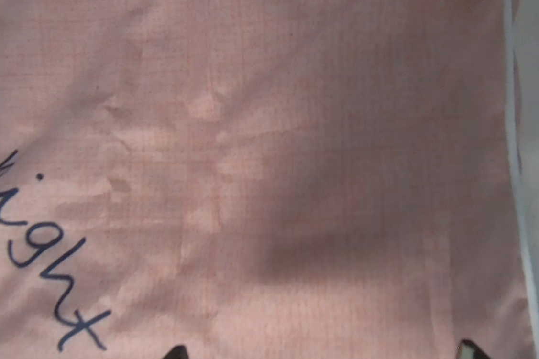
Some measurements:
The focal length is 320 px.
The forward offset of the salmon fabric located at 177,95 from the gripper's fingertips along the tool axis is 6.8 centimeters.
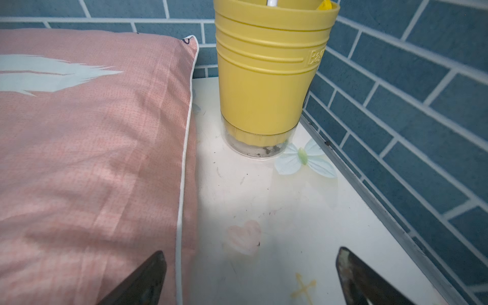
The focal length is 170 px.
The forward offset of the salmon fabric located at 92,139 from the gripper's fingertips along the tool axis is 5.4 centimeters.
